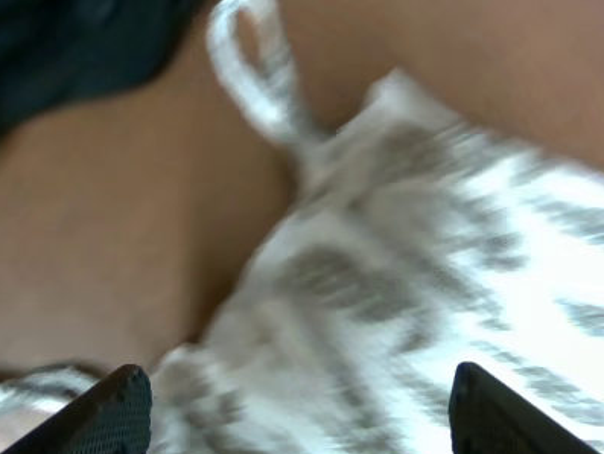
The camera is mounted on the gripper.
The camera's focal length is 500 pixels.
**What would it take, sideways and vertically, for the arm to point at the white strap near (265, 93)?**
Just 1.1 centimetres to the left and 2.2 centimetres up.

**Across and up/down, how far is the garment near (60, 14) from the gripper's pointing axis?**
To line the gripper up with the garment near (60, 14) in its own frame, it should move 7.8 centimetres to the left and 6.0 centimetres up.

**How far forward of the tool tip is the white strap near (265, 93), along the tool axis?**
15.9 centimetres along the approach axis.

